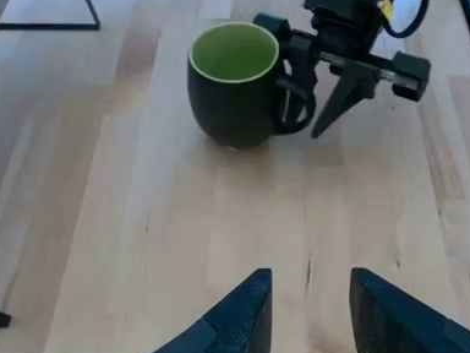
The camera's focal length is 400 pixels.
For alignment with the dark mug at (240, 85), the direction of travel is left.
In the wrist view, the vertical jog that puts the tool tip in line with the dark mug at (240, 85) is 43 mm up.
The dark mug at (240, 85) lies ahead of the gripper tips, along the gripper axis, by 277 mm.
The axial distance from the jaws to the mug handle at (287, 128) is 318 mm.
